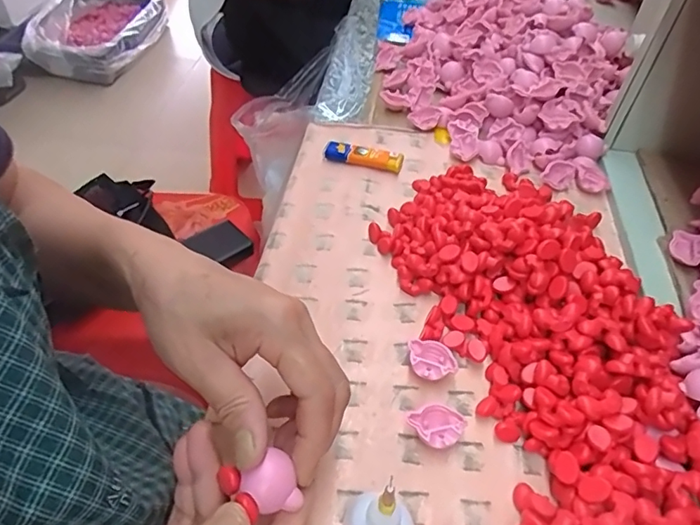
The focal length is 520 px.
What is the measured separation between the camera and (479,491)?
0.315 m

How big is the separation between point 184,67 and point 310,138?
7.618ft

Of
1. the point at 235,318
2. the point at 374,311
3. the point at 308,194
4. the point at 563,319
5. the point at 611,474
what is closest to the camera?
the point at 235,318

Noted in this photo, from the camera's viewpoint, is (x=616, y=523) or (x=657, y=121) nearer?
(x=616, y=523)

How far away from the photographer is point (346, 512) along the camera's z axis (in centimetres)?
30.3

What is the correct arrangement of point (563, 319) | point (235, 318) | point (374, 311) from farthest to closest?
point (374, 311) > point (563, 319) > point (235, 318)

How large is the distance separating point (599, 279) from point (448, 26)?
47.1cm

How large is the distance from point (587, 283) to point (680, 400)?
0.308ft

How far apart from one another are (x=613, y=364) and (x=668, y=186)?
0.246m

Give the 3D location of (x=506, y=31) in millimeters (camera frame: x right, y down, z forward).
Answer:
(192, -283, 637)

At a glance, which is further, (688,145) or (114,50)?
(114,50)

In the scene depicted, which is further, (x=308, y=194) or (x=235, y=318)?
(x=308, y=194)

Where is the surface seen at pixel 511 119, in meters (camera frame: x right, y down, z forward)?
(0.175, -0.155, 0.564)

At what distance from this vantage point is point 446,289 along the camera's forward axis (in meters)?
0.404

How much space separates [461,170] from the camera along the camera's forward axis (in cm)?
51.6

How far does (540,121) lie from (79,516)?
0.534 metres

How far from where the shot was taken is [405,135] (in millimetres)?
569

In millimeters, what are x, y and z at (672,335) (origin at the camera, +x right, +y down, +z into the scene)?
(230, 52, 371)

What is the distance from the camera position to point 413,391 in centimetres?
35.7

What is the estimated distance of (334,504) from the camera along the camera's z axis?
1.002 feet

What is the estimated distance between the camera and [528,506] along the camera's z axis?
0.990 ft

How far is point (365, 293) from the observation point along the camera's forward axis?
0.414m

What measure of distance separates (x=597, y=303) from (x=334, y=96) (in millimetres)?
415
